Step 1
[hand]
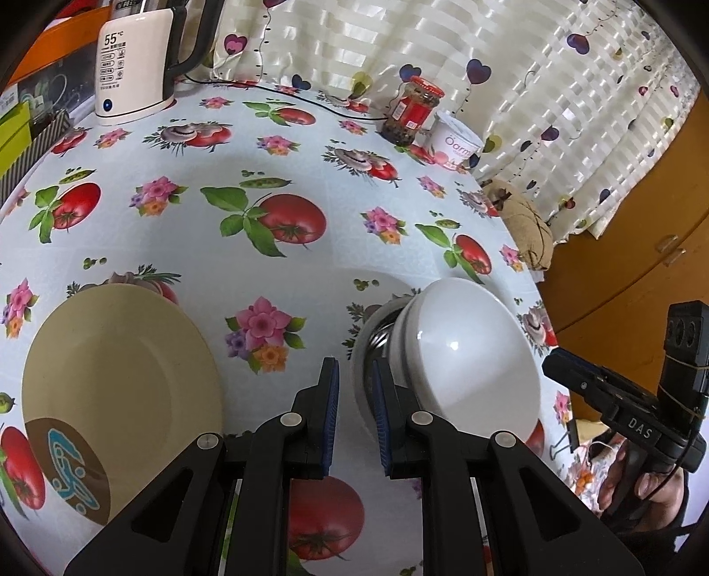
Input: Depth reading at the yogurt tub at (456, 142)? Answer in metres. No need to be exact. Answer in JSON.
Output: {"result_m": 0.42}
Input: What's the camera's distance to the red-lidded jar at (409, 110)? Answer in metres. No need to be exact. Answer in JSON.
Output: {"result_m": 0.38}
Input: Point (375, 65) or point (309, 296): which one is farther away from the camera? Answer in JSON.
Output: {"result": "point (375, 65)"}
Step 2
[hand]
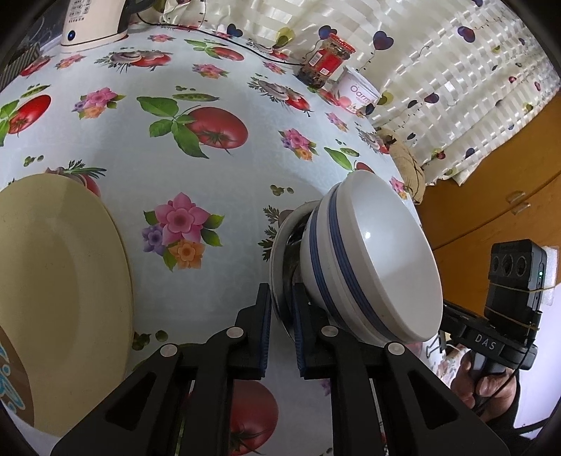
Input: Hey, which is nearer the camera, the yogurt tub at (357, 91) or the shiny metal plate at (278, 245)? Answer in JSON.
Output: {"result": "shiny metal plate"}
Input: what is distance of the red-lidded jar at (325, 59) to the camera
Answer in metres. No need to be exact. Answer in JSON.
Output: {"result_m": 0.32}
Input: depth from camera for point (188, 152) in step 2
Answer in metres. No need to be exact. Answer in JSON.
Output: {"result_m": 0.16}
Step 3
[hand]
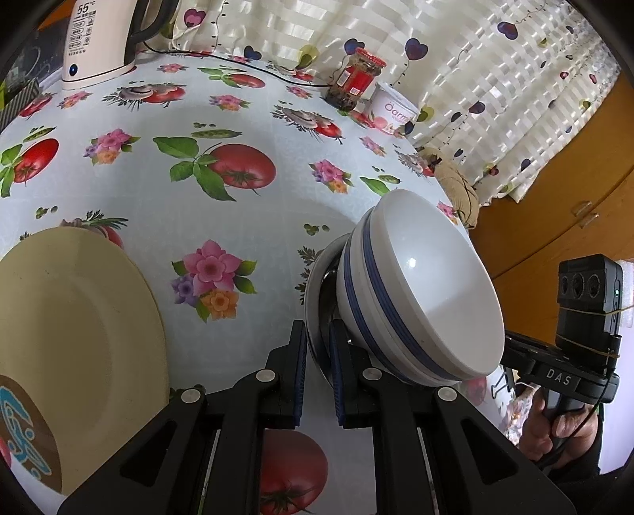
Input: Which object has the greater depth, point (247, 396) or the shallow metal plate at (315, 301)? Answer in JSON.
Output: {"result": "shallow metal plate at (315, 301)"}
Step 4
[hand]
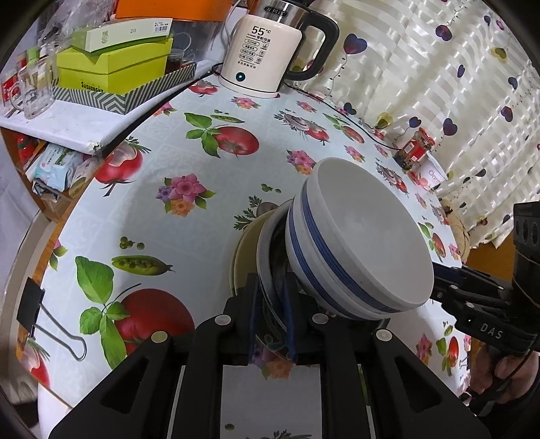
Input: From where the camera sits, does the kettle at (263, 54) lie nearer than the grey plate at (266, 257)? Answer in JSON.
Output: {"result": false}
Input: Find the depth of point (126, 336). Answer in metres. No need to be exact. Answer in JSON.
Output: {"result_m": 0.12}
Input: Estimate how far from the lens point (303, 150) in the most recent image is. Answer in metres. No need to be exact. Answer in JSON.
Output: {"result_m": 0.32}
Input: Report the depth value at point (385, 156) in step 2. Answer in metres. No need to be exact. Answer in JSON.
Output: {"result_m": 0.41}
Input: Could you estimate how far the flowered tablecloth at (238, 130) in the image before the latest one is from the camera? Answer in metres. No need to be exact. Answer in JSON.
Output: {"result_m": 0.23}
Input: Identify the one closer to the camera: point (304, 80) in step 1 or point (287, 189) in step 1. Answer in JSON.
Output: {"result": "point (287, 189) in step 1"}
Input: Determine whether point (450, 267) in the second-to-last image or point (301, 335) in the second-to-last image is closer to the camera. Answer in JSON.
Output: {"result": "point (301, 335) in the second-to-last image"}
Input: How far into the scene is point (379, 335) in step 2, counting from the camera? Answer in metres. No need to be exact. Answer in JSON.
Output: {"result_m": 0.09}
